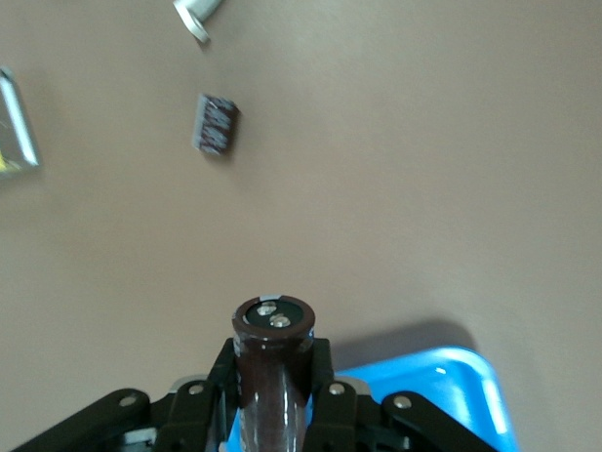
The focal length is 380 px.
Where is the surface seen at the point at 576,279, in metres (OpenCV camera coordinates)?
(0.240, 0.047, 0.327)

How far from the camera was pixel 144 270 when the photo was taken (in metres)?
0.386

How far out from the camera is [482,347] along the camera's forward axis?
1.143 ft

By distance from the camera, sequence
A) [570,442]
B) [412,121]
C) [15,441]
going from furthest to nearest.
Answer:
1. [15,441]
2. [570,442]
3. [412,121]

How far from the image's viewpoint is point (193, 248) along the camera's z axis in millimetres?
374

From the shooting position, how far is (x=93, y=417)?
0.331ft

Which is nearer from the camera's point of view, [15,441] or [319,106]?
[319,106]

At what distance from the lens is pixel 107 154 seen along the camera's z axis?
37.2cm

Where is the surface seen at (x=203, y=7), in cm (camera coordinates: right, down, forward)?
(-8.4, -18.9, 32.6)

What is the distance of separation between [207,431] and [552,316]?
349mm

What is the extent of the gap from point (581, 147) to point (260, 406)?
1.079 feet

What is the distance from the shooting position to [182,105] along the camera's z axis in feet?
1.158

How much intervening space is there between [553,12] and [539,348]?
0.283 metres

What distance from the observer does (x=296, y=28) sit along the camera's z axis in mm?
328

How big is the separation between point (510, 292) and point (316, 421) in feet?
0.996

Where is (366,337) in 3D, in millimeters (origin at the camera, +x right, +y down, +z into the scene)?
(63, 107, 363)

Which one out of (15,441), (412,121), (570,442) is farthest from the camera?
(15,441)

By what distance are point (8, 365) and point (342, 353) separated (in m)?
0.385

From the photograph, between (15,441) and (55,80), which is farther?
(15,441)

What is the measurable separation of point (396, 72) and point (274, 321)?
0.265m

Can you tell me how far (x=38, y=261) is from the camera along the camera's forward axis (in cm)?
40.2

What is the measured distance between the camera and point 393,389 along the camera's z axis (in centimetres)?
36.2

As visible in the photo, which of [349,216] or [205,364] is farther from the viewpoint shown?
[205,364]
